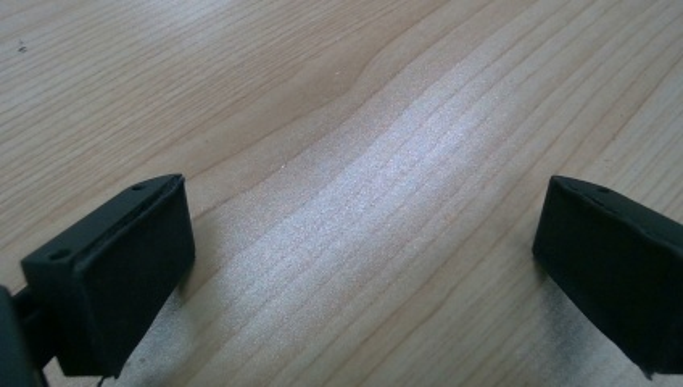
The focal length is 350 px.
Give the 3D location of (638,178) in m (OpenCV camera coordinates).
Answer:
(0.094, -0.005, 0.109)

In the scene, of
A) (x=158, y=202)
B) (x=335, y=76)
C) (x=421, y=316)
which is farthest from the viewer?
(x=335, y=76)

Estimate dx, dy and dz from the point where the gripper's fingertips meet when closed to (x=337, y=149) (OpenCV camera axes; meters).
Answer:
(-0.011, -0.016, 0.000)

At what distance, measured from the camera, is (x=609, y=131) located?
0.379ft

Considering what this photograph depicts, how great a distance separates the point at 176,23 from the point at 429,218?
4.57 inches

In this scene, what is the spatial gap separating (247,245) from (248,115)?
0.044 m

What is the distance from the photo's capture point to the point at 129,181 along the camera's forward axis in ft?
0.350

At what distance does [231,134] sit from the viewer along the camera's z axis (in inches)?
4.45

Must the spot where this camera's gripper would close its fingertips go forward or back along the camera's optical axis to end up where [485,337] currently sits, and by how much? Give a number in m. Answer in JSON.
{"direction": "back", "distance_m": 0.019}

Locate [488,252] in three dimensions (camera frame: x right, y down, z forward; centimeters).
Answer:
(4.2, 1.7, 10.0)

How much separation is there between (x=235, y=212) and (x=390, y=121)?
0.187ft

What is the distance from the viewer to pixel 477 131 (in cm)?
11.5

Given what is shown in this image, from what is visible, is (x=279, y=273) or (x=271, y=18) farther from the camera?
(x=271, y=18)

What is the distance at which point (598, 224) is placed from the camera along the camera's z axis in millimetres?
70

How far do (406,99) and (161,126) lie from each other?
0.268ft

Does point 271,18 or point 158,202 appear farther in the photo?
point 271,18

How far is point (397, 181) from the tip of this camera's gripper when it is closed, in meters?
0.010

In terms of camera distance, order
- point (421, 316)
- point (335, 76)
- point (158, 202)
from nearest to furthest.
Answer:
point (158, 202) → point (421, 316) → point (335, 76)

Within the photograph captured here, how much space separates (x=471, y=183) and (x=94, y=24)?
14.6cm

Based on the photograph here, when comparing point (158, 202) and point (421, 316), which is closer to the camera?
point (158, 202)

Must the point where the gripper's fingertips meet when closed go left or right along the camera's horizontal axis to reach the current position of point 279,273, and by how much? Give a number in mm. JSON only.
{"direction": "left", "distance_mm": 27}

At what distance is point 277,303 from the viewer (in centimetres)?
9.4

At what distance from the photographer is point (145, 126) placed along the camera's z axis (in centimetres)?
11.4

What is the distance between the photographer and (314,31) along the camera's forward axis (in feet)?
0.424

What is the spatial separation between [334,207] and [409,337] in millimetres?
41

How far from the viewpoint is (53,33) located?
127 millimetres

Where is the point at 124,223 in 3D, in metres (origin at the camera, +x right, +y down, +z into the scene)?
(-0.040, 0.005, 0.063)
